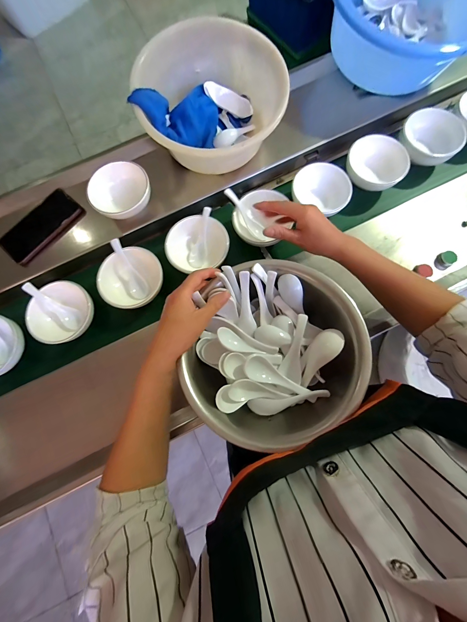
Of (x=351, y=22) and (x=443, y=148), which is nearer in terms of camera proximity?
(x=351, y=22)

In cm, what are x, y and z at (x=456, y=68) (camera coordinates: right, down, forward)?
(56.1, -61.2, 62.5)

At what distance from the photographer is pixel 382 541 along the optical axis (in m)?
0.158

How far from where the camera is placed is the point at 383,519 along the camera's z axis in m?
0.170

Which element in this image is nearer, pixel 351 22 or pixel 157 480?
pixel 157 480

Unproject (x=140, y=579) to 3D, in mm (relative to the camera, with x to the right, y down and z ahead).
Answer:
(-78, 223, 207)

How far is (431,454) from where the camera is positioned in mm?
187

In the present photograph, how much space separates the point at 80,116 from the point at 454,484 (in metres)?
2.438

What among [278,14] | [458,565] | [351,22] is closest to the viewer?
[458,565]

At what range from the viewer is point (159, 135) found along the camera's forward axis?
1.380 feet

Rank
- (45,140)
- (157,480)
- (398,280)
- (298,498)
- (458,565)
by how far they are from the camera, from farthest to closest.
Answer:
(45,140), (398,280), (157,480), (298,498), (458,565)

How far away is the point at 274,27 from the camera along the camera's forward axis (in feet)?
4.771

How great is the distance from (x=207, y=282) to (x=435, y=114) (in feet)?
1.957

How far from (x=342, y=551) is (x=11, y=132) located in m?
2.564

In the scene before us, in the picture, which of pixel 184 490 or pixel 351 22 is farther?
pixel 184 490

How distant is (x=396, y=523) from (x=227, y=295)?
26.2 cm

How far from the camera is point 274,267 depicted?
369mm

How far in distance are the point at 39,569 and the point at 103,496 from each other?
157.6 centimetres

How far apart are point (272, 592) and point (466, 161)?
78.1cm

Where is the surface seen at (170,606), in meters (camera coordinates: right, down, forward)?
(-0.049, 0.227, 0.191)

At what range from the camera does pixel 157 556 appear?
0.227m

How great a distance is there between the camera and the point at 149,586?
0.665 feet

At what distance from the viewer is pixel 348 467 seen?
0.703 ft
